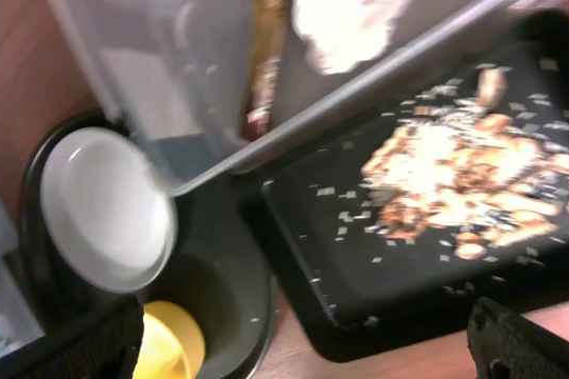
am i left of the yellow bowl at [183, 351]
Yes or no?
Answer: no
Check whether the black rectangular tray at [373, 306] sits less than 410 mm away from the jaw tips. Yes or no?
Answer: yes
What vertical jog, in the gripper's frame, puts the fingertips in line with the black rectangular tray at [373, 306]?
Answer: down by 164 mm
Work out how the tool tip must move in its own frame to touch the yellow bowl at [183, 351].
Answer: left by 124 mm, down by 226 mm, forward by 176 mm
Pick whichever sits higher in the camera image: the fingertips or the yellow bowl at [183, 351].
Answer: the fingertips
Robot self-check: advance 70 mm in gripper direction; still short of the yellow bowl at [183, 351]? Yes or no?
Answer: yes
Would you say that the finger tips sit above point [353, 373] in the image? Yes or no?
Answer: yes
